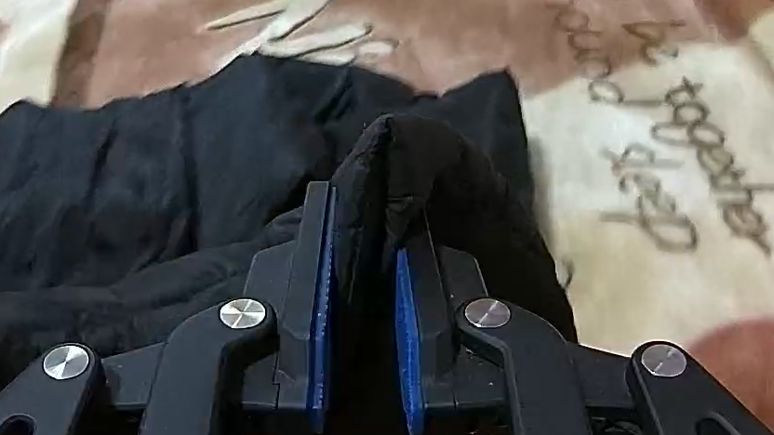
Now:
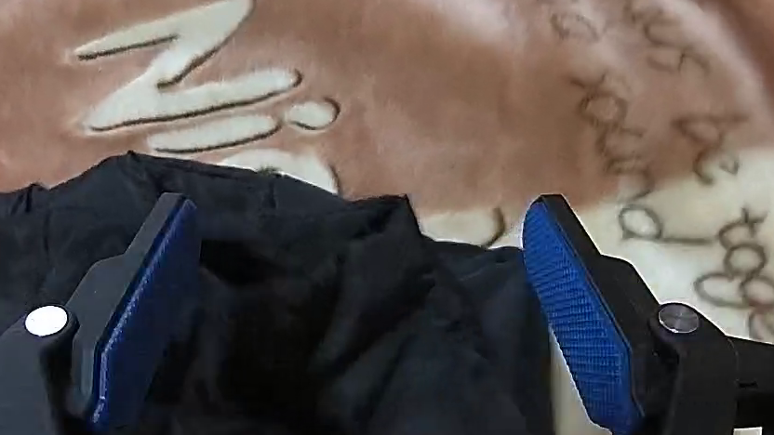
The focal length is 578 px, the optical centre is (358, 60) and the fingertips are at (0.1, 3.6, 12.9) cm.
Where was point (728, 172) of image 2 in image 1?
[669, 56]
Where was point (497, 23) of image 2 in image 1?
out of view
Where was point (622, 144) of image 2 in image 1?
[586, 41]
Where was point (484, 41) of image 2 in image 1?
out of view
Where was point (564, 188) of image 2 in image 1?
[544, 72]
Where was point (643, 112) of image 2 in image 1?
[600, 21]
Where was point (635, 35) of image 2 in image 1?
out of view
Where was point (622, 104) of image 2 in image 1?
[585, 17]
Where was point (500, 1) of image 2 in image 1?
out of view
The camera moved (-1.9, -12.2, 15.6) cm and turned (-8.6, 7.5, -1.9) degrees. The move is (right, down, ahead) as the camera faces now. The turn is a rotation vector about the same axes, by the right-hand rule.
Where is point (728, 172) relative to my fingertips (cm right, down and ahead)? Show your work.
In image 1: (669, 56)
Lens distortion: too large to triangulate
Estimated depth ≈ 27.2 cm
Right of the camera ≈ 20.9 cm
Down from the camera ≈ 6.3 cm
Offset = (right, down, depth) - fingertips = (20.9, 6.3, 27.2) - (0.1, 3.6, 12.9) = (20.8, 2.7, 14.3) cm
Would closing now pinch that exact spot? no
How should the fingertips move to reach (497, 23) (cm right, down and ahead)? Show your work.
In image 1: out of view, so can't triangulate
Estimated depth ≈ 34.8 cm
Right of the camera = (x - centre x) * depth / focal length = (497 - 358) * 34.8 / 578 = 8.4 cm
Down from the camera = (y - centre y) * depth / focal length = (23 - 60) * 34.8 / 578 = -2.2 cm
Offset = (right, down, depth) - fingertips = (8.4, -2.2, 34.8) - (0.1, 3.6, 12.9) = (8.3, -5.8, 21.9) cm
Would closing now pinch that exact spot? no
